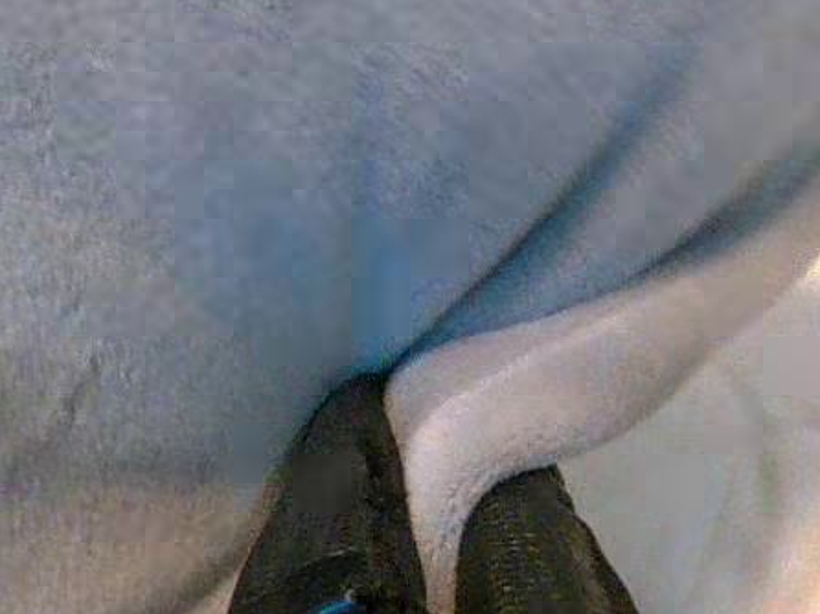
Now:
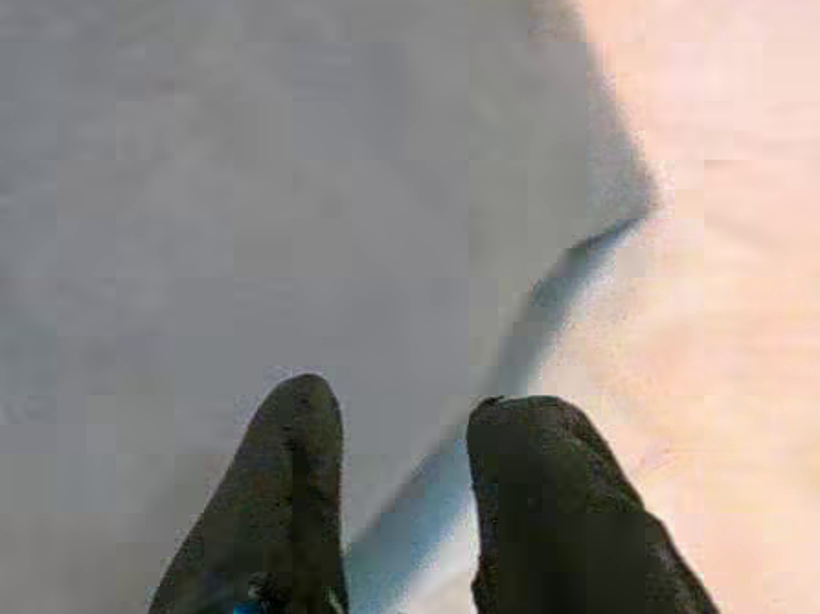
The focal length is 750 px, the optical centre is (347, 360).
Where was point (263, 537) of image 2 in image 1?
on the gripper
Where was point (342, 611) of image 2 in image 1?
on the gripper
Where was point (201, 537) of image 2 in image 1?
on the gripper
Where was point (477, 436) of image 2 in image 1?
on the gripper
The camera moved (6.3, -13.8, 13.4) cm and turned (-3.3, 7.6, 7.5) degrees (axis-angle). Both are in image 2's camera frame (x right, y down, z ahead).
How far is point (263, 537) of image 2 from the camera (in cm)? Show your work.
Match in image 1: it moves with the camera, so can't triangulate
Estimated depth ≈ 6.8 cm
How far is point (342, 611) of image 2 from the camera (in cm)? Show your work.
Match in image 1: it moves with the camera, so can't triangulate
Estimated depth ≈ 7.1 cm
